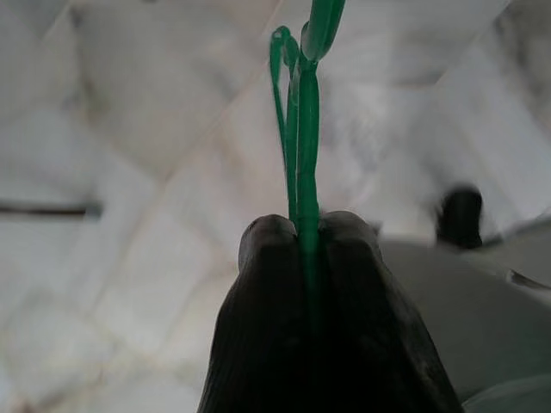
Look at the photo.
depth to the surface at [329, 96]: 0.600 metres
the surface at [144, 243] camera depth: 0.630 metres
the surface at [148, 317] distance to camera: 0.646 metres
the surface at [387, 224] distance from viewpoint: 0.620 metres
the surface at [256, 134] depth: 0.606 metres
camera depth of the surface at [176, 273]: 0.635 metres
